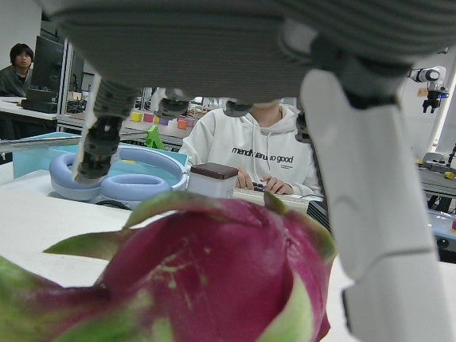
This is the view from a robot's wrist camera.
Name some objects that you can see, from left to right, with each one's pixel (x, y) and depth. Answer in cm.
1. light blue plastic bin: [25, 162]; 64.1 cm
2. light blue plastic ring: [60, 172]; 51.0 cm
3. light blue plastic ring: [123, 187]; 48.5 cm
4. white container brown lid: [214, 170]; 58.4 cm

